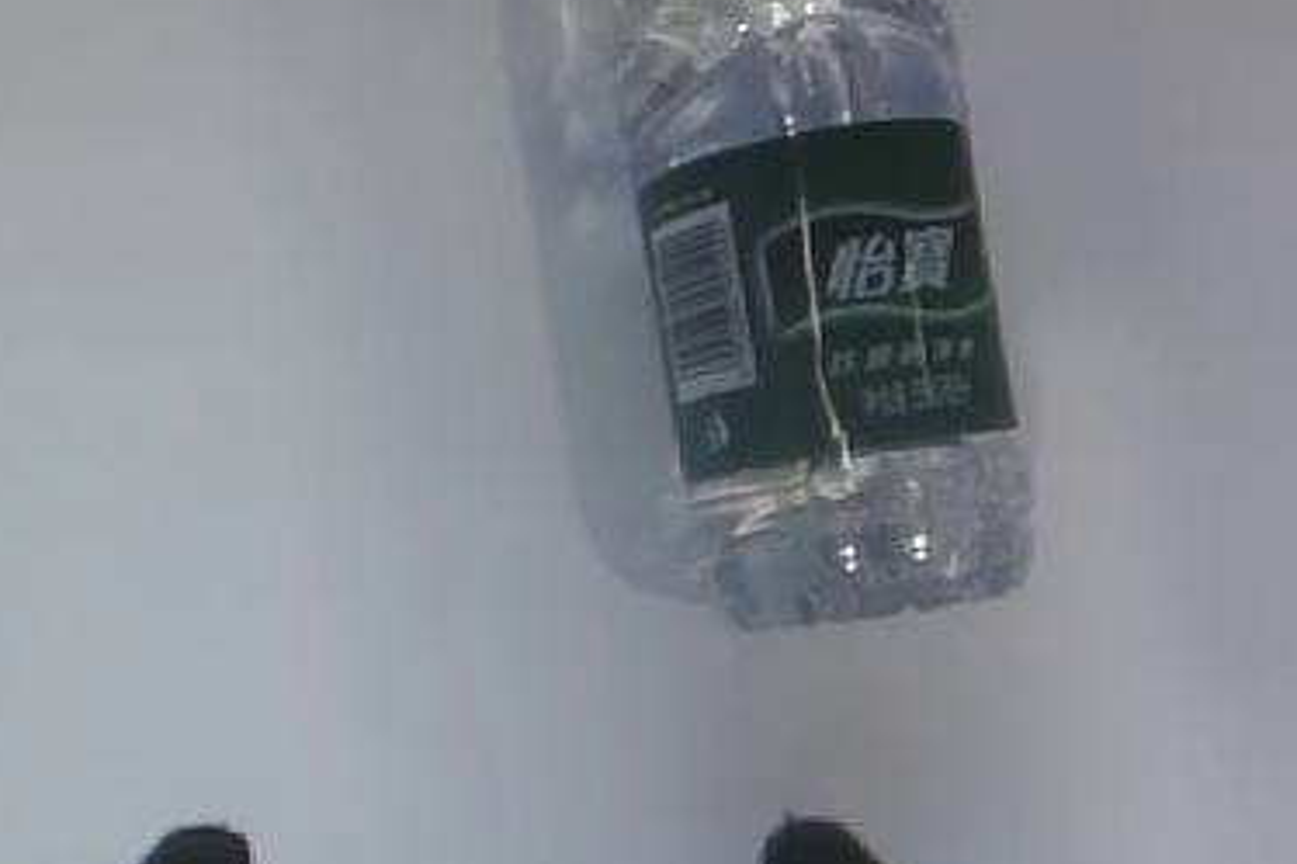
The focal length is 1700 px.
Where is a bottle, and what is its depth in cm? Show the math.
Position in the image: (788, 78)
Opposite edges: (640, 190), (966, 141)
Span in the image = sqrt((966 - 640)^2 + (190 - 141)^2) = 330 px
Real span ≈ 5.6 cm
Depth = focal length * real span / span in the image = 1700 * 5.6 / 330 = 28.8 cm
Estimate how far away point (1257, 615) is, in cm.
34.2
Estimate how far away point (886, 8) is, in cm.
28.8
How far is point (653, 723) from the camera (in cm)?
33.5
